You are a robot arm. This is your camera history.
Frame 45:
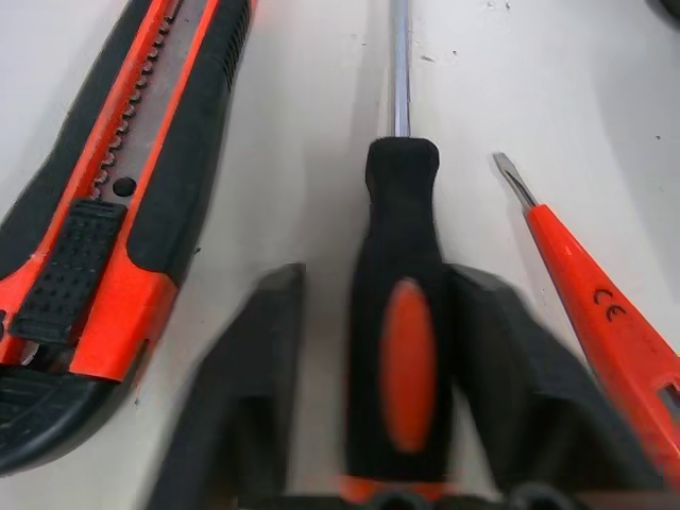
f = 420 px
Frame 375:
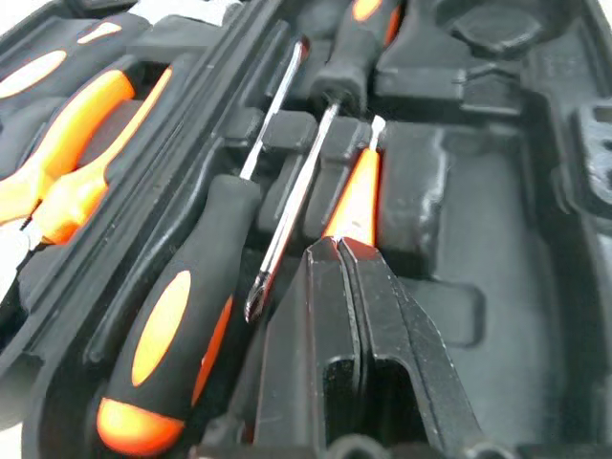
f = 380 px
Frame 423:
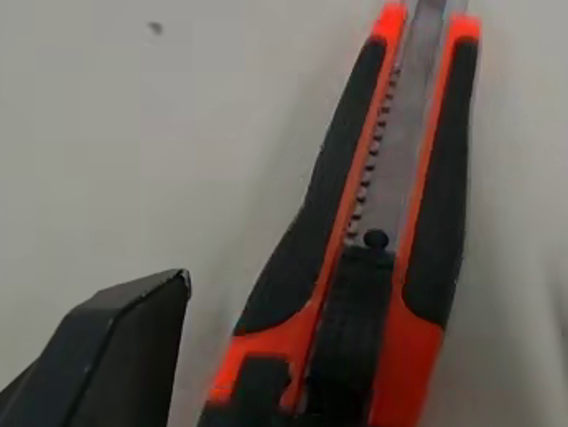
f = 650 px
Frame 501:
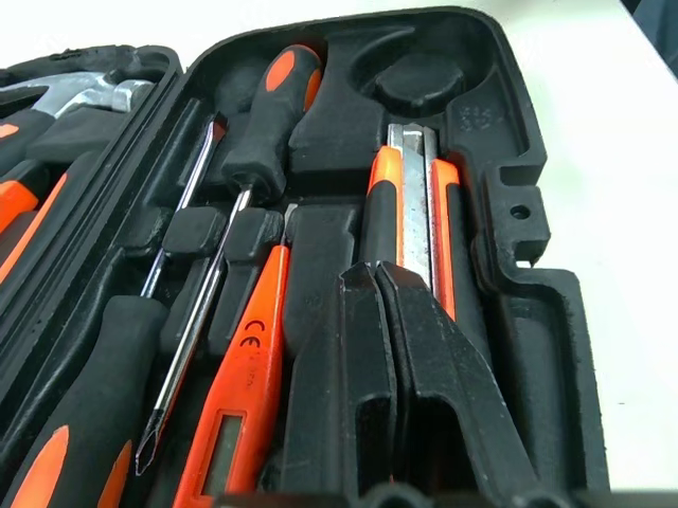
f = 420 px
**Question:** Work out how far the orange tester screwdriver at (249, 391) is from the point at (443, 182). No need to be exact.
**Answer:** Around 8 centimetres.

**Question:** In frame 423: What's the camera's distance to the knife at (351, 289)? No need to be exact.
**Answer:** Around 12 centimetres.

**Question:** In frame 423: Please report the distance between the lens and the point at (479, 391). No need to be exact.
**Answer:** Around 11 centimetres.

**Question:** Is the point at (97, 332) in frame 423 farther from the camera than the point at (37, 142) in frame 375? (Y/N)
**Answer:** N.

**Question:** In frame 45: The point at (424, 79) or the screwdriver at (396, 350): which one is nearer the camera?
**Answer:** The screwdriver at (396, 350).

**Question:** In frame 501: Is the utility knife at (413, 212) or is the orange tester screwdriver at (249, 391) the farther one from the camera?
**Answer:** The utility knife.

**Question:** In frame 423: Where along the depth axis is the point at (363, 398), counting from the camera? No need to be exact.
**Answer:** Around 11 centimetres.

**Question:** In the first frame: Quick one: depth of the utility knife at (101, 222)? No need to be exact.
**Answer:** Around 9 centimetres.

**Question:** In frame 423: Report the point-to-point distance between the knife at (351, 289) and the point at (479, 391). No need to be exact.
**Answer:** Around 3 centimetres.

